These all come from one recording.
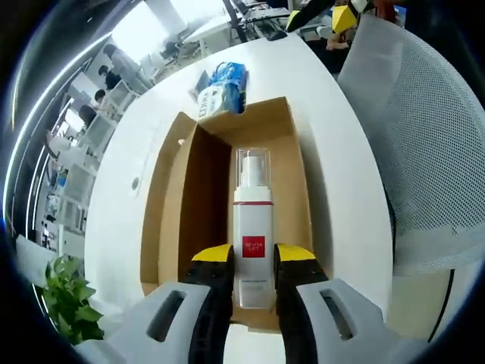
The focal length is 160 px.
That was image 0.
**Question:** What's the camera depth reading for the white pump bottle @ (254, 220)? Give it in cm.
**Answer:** 10.4 cm.

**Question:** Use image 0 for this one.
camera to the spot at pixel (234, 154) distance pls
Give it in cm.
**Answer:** 31.1 cm.

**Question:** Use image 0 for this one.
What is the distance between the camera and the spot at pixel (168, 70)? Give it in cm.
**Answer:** 311.9 cm.

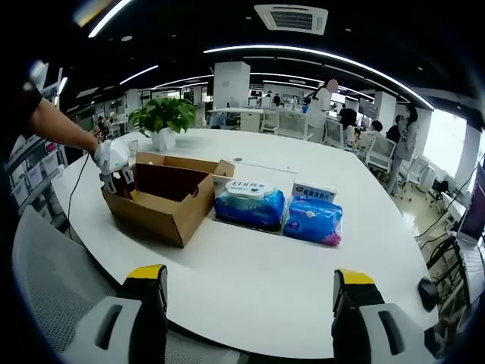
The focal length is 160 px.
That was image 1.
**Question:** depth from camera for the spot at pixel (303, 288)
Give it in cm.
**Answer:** 22.7 cm.

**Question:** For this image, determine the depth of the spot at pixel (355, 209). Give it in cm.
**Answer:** 41.4 cm.

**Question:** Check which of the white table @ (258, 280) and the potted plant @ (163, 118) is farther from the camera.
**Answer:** The potted plant.

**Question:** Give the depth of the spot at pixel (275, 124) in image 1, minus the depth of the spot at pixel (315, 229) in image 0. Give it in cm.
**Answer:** 294.8 cm.

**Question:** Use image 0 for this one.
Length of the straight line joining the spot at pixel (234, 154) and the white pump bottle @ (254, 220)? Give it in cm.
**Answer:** 22.1 cm.

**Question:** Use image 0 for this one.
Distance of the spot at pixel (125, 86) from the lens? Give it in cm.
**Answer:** 181.1 cm.

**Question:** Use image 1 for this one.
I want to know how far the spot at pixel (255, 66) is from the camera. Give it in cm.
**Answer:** 483.0 cm.

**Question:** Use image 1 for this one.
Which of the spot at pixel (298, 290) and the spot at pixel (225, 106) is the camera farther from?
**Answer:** The spot at pixel (225, 106).

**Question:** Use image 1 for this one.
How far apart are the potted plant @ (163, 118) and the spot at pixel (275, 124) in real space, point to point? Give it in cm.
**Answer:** 293.2 cm.

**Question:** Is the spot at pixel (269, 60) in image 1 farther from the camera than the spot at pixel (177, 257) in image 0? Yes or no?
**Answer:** Yes.

